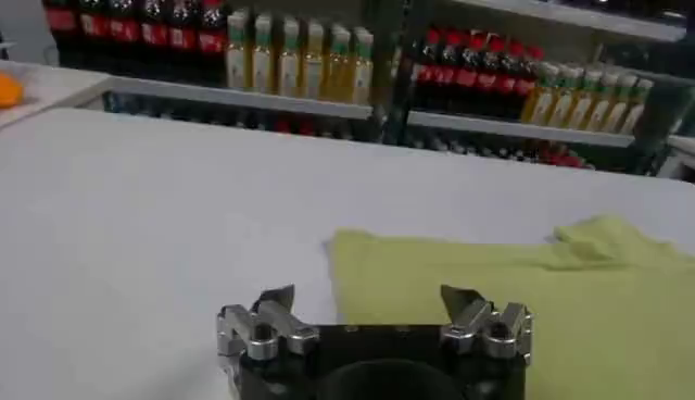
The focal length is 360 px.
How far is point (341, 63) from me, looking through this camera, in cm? 105.2cm
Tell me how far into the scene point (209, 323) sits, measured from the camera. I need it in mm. 253mm
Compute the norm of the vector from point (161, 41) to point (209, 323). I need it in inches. 37.4in
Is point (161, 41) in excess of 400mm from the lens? yes
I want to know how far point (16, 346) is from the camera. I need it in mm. 217mm
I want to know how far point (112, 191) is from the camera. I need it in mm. 375mm
